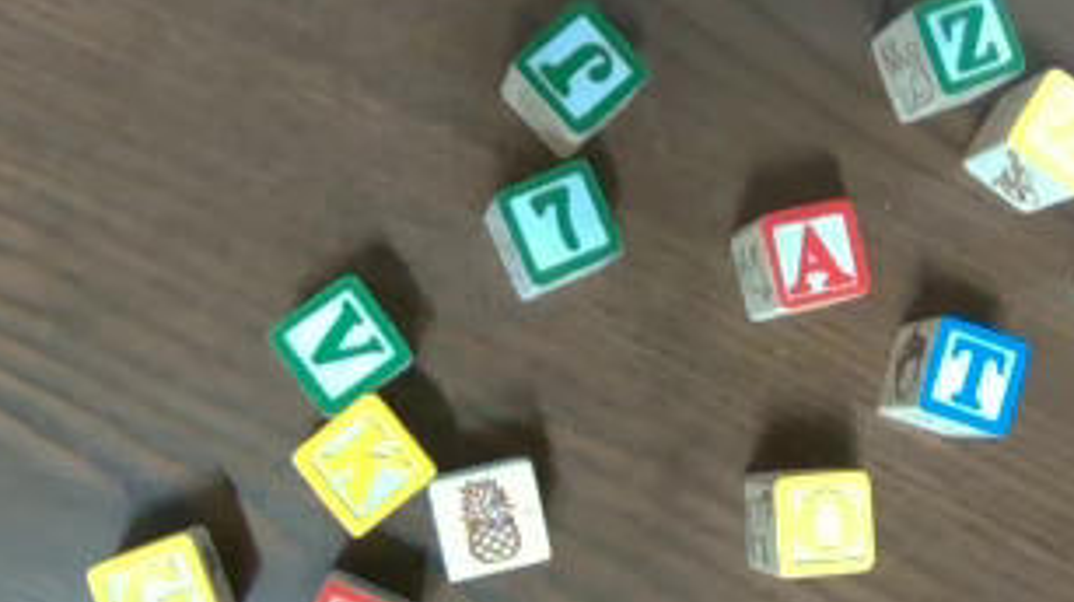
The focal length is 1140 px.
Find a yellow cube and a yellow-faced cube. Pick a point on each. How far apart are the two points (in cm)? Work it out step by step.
Yellow cube: pixel (159, 589), depth ≈ 31.2 cm
Yellow-faced cube: pixel (362, 460), depth ≈ 32.0 cm
Gap in the image plane ≈ 6.5 cm
Depth gap = 32.0 - 31.2 = 0.8 cm
Straight-line distance = √(gap in the image plane² + depth gap²) = √(6.5² + 0.8²) = 6.5 cm
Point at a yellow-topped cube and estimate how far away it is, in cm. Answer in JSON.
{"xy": [1054, 127], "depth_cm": 35.0}
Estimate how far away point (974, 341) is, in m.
0.343
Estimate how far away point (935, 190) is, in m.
0.377
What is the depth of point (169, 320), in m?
0.344
